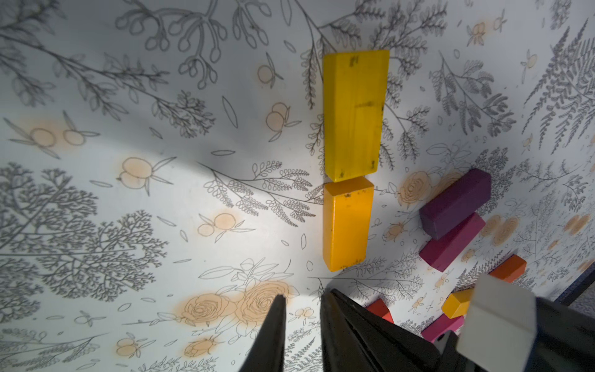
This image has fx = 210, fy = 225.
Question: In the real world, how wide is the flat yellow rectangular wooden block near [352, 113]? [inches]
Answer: 1.2

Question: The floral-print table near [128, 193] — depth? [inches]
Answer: 3.8

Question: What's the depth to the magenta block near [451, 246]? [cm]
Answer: 19.1

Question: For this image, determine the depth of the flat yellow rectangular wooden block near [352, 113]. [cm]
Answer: 10.3

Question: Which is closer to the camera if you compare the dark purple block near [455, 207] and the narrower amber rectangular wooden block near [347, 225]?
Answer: narrower amber rectangular wooden block

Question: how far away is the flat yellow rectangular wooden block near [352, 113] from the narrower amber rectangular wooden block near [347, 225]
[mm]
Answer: 65

